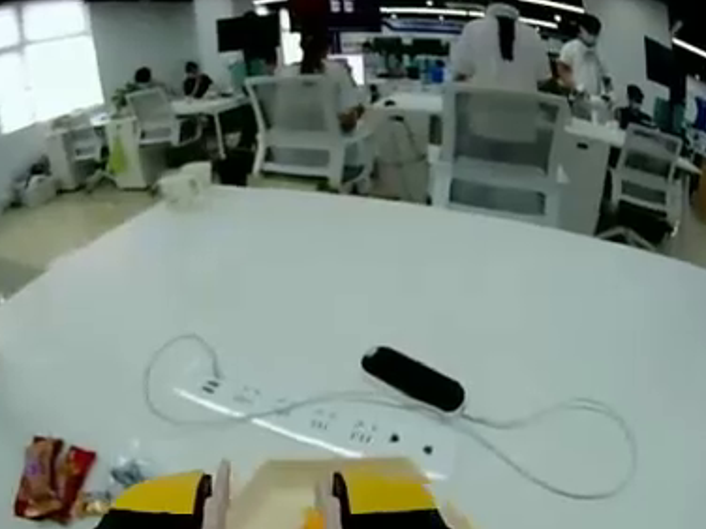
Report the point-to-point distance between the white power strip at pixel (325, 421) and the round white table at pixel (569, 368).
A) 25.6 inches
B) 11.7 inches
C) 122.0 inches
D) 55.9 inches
B
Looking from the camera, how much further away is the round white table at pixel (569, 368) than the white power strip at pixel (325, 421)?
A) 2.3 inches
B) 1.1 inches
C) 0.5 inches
A
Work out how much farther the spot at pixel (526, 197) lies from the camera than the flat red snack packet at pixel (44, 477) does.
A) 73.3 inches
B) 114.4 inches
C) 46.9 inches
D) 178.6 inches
C
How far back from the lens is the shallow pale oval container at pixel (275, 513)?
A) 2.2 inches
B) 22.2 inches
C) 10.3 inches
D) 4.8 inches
C
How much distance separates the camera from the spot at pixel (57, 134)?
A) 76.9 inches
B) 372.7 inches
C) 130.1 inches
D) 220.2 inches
C
